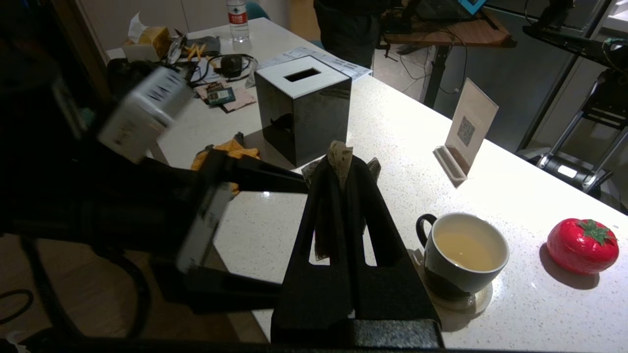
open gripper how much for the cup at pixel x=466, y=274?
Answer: 10 cm
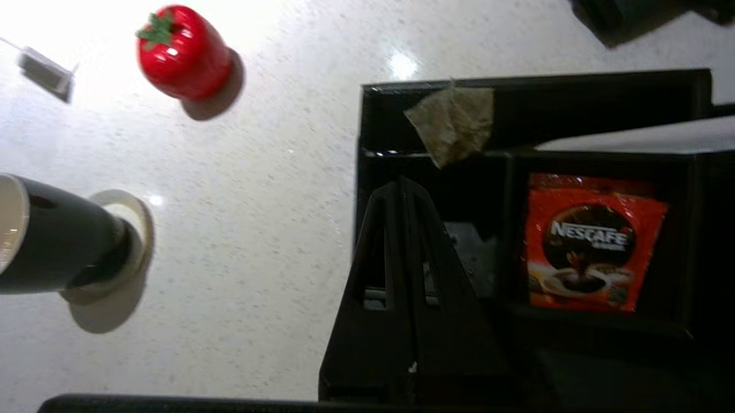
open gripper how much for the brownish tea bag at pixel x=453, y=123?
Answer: 4 cm
